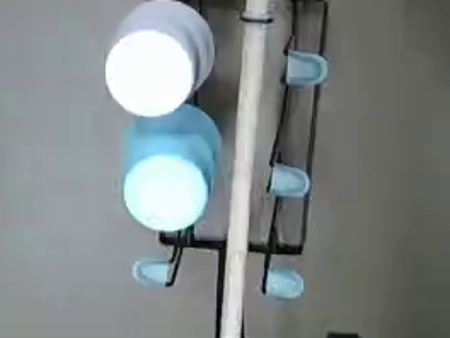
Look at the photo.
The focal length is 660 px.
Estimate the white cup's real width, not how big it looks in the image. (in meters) Roughly 0.063 metres.
